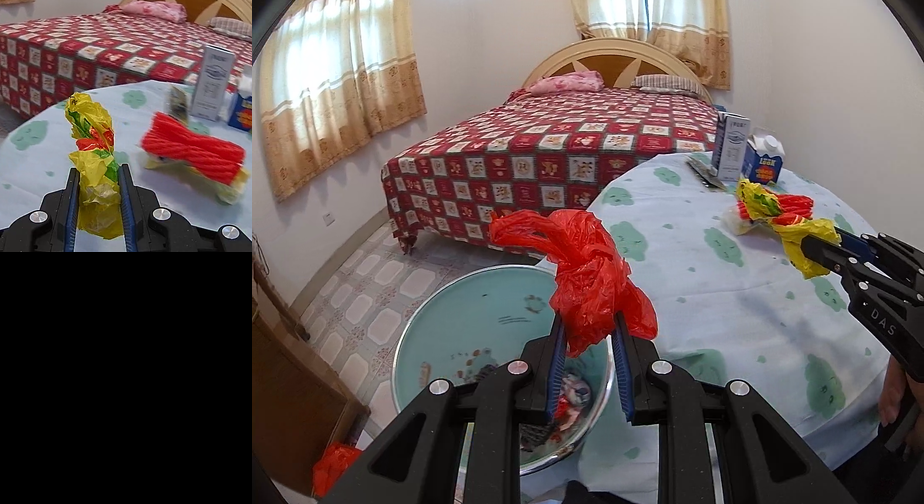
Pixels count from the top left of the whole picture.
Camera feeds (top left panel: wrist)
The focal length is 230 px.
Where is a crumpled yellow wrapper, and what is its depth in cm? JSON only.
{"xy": [95, 161], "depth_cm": 11.2}
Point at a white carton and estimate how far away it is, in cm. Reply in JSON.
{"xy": [214, 87], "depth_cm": 35.9}
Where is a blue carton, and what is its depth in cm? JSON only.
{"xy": [251, 106], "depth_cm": 33.5}
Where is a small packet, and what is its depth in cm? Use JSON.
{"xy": [177, 102], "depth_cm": 39.9}
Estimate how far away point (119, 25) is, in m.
1.433
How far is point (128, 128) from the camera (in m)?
0.340
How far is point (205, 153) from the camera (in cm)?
20.3
